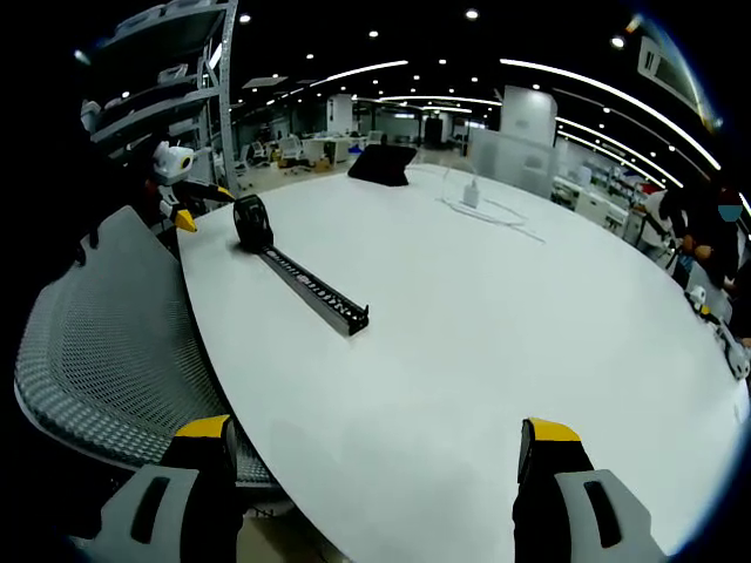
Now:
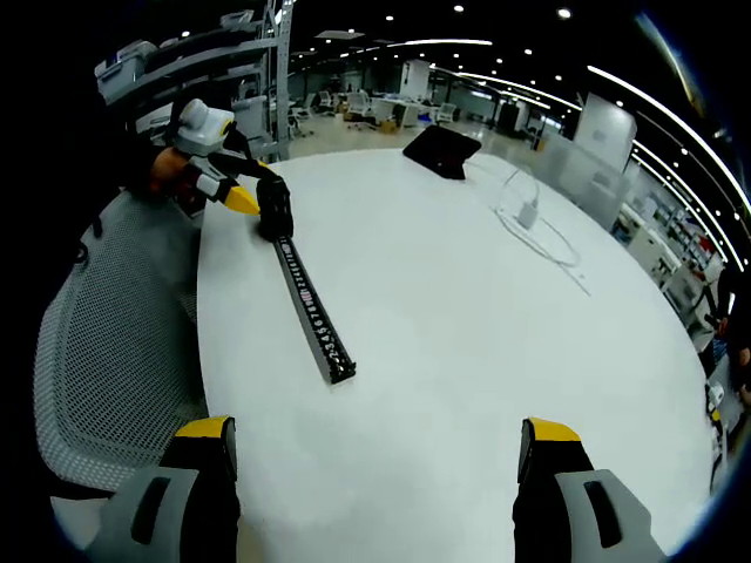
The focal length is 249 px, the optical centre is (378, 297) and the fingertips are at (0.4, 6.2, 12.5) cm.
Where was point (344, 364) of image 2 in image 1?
[357, 313]
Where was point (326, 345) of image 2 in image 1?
[335, 305]
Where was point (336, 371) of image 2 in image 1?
[351, 320]
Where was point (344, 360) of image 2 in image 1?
[356, 311]
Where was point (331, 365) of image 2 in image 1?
[346, 317]
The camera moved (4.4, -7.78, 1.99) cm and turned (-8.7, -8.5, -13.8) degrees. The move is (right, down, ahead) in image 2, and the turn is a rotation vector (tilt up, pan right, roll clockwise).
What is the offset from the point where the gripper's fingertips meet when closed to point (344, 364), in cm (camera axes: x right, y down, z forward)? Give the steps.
In image 1: (357, 313)
Lens distortion: small
With the camera's turn undone = (357, 313) rotated by (8.7, 8.5, 13.8) degrees = (395, 274)
Disparity in y = 274 - 364 = -90 px
Pixels from centre = 274 - 297 = -23 px
Depth = (focal length × move down - pixels from centre × move ahead) / disparity = (249 × (-7.78) - (-23) × 1.99) / (-90) = (-1937.22 - (-45.77)) / (-90) = -1891.45 / (-90) = 21.0 cm
Right of the camera ≈ -2.9 cm
Down from the camera ≈ 5.8 cm
Offset = (right, down, depth) - fingertips = (-2.9, 5.8, 21.0) - (0.4, 6.2, 12.5) = (-3.3, -0.4, 8.5) cm
If I closed now, would that point be between the fingertips? no
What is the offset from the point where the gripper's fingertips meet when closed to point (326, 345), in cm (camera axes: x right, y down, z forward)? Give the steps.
In image 1: (335, 305)
Lens distortion: small
With the camera's turn undone = (335, 305) rotated by (8.7, 8.5, 13.8) degrees = (376, 261)
Disparity in y = 261 - 345 = -84 px
Pixels from centre = 261 - 297 = -36 px
Depth = (focal length × move down - pixels from centre × move ahead) / disparity = (249 × (-7.78) - (-36) × 1.99) / (-84) = (-1937.22 - (-71.64)) / (-84) = -1865.58 / (-84) = 22.2 cm
Right of the camera ≈ -4.8 cm
Down from the camera ≈ 4.4 cm
Offset = (right, down, depth) - fingertips = (-4.8, 4.4, 22.2) - (0.4, 6.2, 12.5) = (-5.2, -1.8, 9.7) cm
If I closed now, would that point be between the fingertips? no
